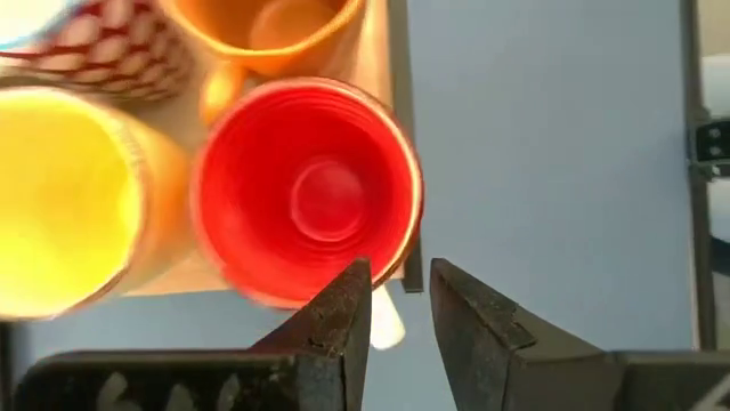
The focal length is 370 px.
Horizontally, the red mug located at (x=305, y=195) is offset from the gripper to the left.
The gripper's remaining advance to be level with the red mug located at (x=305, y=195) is 8.4cm.
